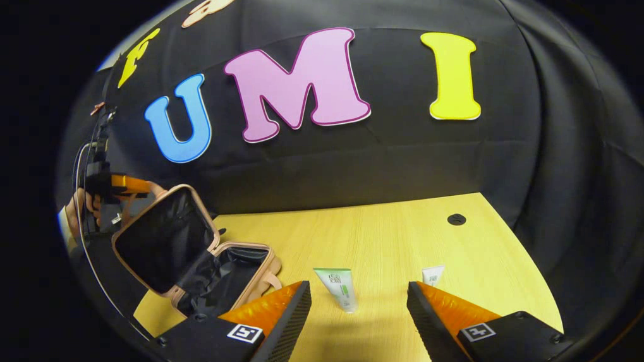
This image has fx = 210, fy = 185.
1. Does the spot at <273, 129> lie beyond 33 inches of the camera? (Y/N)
N
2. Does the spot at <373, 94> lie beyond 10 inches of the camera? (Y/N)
Y
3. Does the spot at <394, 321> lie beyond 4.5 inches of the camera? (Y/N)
Y
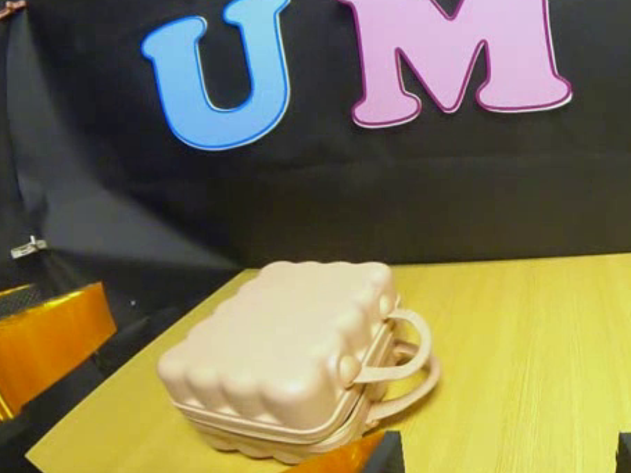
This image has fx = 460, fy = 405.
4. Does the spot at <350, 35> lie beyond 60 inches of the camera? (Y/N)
N
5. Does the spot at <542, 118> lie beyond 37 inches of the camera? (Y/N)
N
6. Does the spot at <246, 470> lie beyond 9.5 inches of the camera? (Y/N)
Y
